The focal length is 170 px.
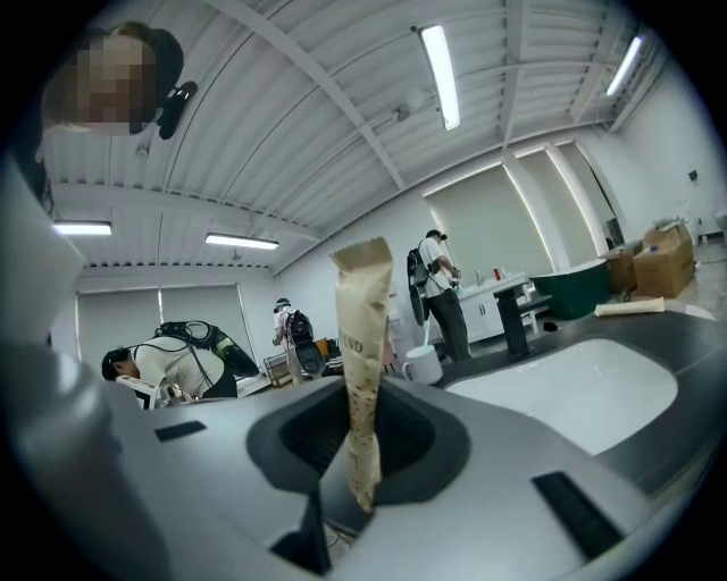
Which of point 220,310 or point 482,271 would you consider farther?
point 220,310

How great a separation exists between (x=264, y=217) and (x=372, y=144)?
1.826 metres

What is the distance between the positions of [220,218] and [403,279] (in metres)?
2.943

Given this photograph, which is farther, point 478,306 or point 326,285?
point 326,285

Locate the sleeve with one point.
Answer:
(360, 329)

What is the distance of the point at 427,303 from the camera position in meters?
1.831

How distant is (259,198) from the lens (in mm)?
1985

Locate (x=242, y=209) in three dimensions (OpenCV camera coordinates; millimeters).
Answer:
(-1779, -1177, 2029)

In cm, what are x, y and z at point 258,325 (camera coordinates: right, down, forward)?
(-252.8, 81.7, 362.0)

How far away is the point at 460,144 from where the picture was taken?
2027 mm

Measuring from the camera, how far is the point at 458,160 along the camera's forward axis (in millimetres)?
2155

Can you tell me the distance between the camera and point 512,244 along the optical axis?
7.146 feet

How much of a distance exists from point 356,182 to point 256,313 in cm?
355.7

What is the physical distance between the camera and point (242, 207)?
2006mm

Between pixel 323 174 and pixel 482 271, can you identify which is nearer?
pixel 323 174

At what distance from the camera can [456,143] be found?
6.563 ft

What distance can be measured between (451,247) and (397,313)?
1413 millimetres

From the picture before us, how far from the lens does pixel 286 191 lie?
6.739 ft
